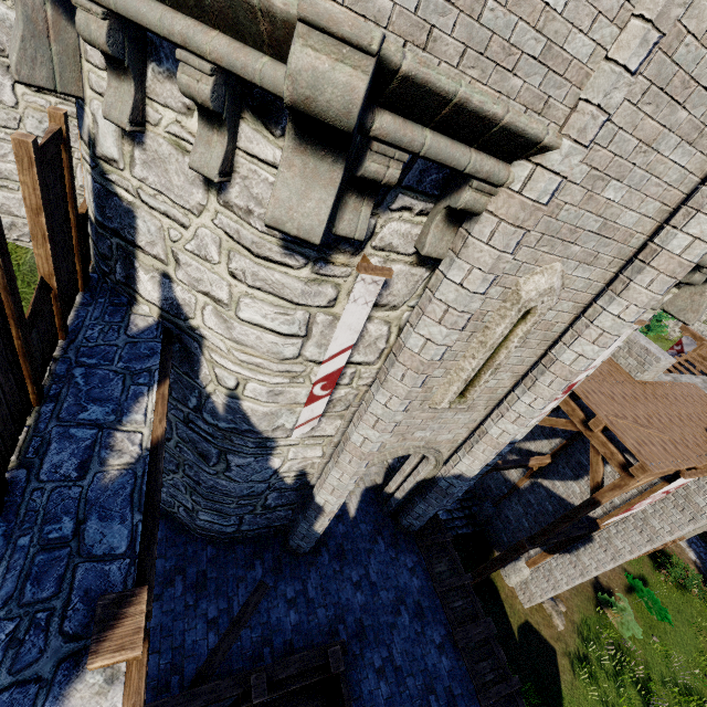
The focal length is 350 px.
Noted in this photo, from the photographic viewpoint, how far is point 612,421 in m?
9.12

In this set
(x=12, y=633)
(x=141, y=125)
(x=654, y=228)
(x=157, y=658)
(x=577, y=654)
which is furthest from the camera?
(x=577, y=654)

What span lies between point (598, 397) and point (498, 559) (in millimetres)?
6199

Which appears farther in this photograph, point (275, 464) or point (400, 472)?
point (400, 472)

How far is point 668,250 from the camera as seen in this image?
4.46 m

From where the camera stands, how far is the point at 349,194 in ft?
10.0

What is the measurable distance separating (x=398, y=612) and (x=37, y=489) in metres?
7.57

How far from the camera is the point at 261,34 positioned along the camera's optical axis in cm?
226

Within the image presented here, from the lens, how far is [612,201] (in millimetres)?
4105

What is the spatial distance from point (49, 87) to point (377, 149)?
3400 millimetres

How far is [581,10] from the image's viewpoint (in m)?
2.30

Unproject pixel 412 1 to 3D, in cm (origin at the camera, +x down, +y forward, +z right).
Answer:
(-202, 203, 34)

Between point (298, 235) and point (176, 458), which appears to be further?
point (176, 458)

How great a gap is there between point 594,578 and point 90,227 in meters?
23.9

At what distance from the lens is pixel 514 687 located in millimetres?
7379

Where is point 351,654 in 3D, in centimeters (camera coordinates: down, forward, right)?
(586, 689, -3)

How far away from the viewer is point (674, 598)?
60.6 feet

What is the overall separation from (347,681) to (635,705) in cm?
1518

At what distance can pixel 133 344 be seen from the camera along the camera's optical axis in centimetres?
424

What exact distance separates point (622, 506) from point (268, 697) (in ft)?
39.7

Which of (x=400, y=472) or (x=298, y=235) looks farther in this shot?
(x=400, y=472)

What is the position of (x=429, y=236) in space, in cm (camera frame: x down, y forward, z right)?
(-117, 356, 76)

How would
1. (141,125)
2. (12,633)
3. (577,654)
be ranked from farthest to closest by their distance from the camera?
1. (577,654)
2. (141,125)
3. (12,633)
